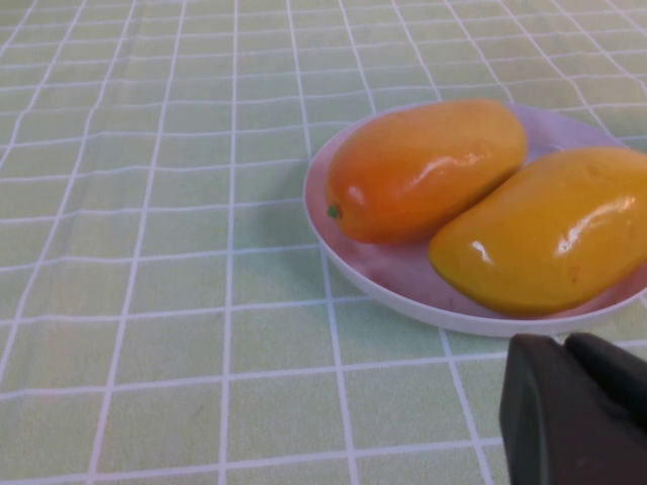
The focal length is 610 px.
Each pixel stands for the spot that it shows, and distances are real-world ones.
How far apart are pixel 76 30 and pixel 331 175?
355mm

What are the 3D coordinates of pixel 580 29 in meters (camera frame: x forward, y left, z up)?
(0.505, -0.214, 0.182)

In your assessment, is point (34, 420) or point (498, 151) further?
point (498, 151)

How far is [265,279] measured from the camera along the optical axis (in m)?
0.30

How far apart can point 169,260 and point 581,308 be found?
0.644 ft

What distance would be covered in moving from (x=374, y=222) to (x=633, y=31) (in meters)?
0.36

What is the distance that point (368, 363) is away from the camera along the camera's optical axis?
10.27 inches

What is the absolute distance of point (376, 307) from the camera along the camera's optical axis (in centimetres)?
28.4

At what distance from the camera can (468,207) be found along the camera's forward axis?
28.7cm

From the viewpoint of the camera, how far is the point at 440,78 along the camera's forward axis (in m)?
0.45

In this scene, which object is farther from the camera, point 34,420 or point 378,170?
point 378,170

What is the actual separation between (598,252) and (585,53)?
28.7 cm

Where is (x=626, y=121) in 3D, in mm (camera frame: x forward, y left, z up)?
(396, -197, 83)

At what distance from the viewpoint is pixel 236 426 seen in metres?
0.24

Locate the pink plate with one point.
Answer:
(384, 284)

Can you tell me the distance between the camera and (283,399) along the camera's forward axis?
0.25m

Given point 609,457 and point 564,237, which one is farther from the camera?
point 564,237

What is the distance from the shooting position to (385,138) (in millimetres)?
286
